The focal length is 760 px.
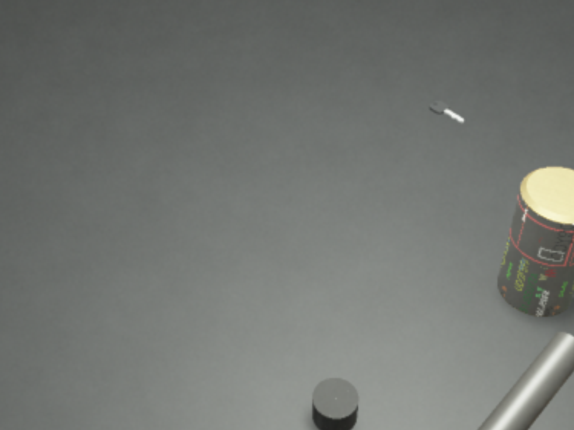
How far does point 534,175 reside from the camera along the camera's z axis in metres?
0.627

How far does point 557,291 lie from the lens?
2.129ft

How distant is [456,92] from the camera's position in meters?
0.919

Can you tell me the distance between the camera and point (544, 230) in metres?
0.606

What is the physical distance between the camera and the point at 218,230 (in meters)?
0.756

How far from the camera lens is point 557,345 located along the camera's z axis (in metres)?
0.482
